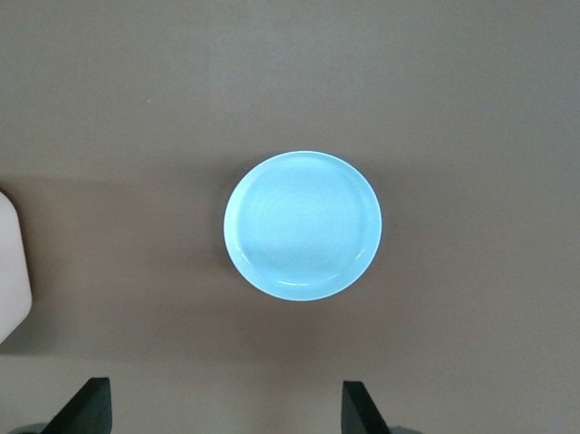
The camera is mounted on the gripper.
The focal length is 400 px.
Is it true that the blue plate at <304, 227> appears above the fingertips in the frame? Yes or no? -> yes
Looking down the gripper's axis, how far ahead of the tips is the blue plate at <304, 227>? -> roughly 32.1 centimetres
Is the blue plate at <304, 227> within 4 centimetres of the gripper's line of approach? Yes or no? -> no
